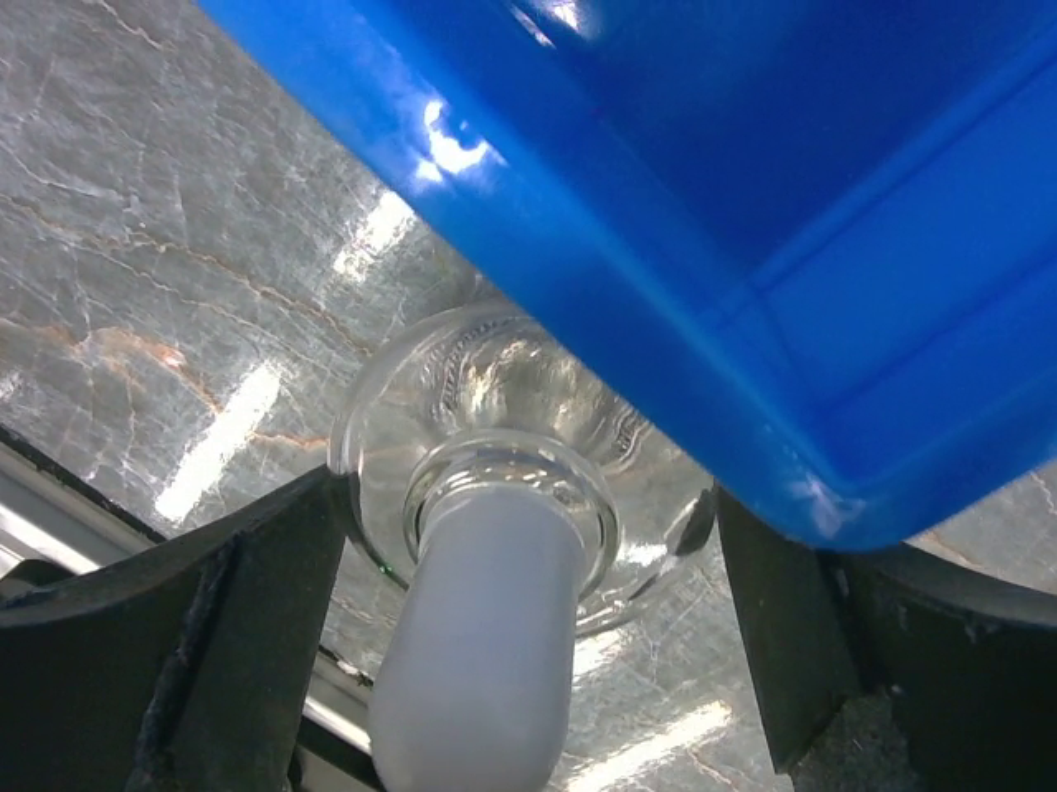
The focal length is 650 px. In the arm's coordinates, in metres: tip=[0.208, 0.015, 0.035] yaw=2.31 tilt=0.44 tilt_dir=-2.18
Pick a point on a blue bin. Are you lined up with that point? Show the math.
Blue bin: at (777, 210)
Going straight down, the gripper lands at: (530, 479)
Error right in the image ≈ 0.051 m
Error up in the image ≈ 0.058 m
Image right, in the arm's axes = (cos(yaw), sin(yaw)) = (cos(2.31), sin(2.31)) = (-0.674, 0.739)
Image up, in the arm's axes = (-sin(yaw), cos(yaw)) = (-0.739, -0.674)
Move = error right × image right + error up × image up = 0.051 × (-0.674, 0.739) + 0.058 × (-0.739, -0.674) = (-0.077, -0.001) m
Goal = tip + move = (0.208, 0.015) + (-0.077, -0.001) = (0.131, 0.014) m
Length of the move = √((-0.077)² + (-0.001)²) = 0.077 m
Lined up (within 0.02 m)? 0.077 ≥ 0.02, so no
